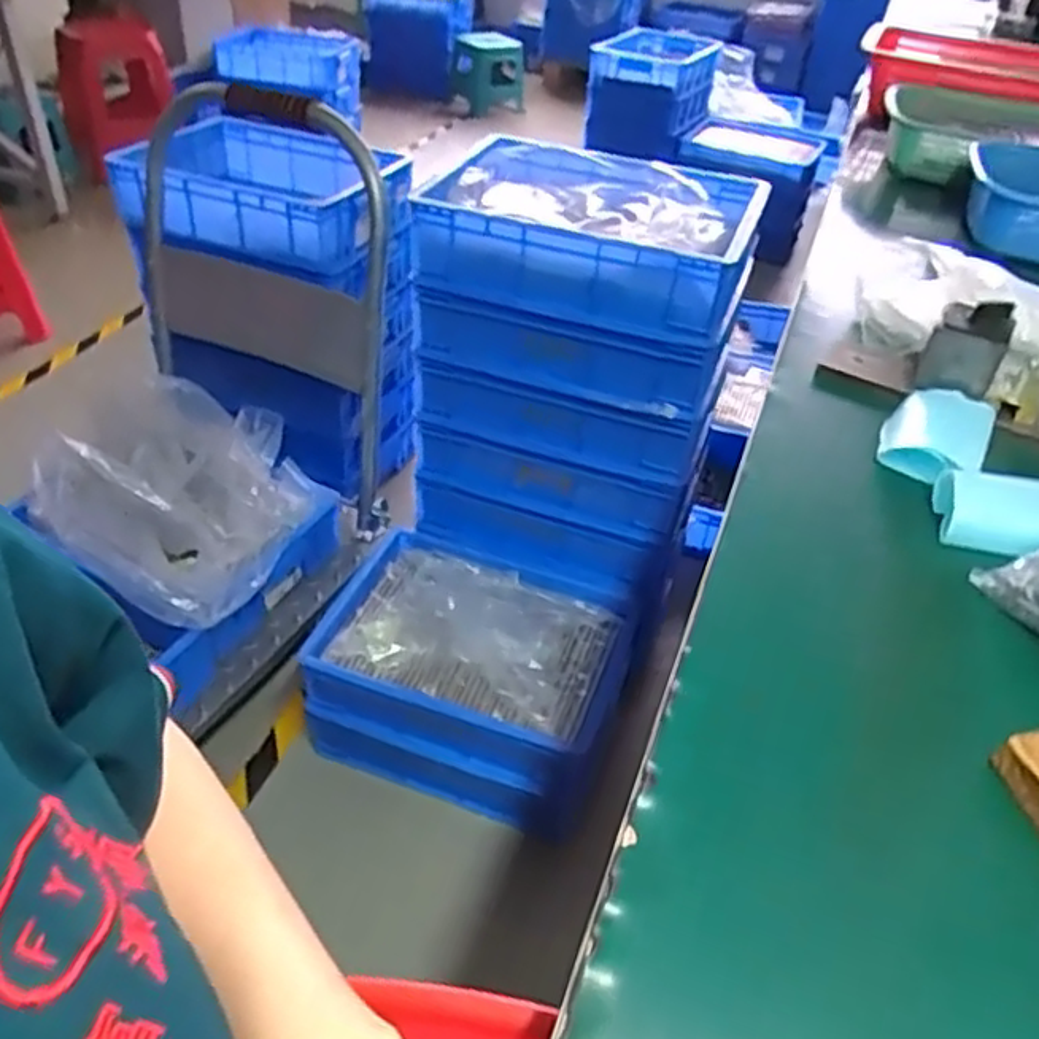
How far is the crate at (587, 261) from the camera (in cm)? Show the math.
Opposite edges: (410, 204), (748, 269)
True size ≈ 45.2 cm
Size in pixels = √((748 − 410)² + (269 − 204)²) = 344 px
Focal length ≈ 880 px
Distance = focal length × true size ÷ size in pixels = 880 × 45.2 ÷ 344 = 115.6 cm
